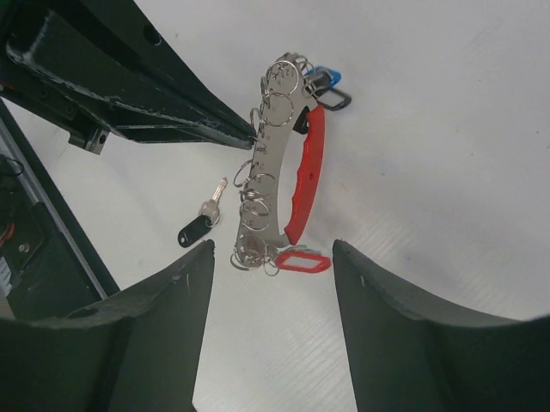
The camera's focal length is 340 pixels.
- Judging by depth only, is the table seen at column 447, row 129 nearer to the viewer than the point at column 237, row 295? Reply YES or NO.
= YES
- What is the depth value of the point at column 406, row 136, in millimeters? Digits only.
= 302
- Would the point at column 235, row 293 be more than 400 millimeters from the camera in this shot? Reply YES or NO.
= NO
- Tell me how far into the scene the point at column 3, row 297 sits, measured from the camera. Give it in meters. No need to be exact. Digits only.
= 0.48
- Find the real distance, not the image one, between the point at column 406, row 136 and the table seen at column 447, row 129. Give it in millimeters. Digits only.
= 34
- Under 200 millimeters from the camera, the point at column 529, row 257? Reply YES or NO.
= NO
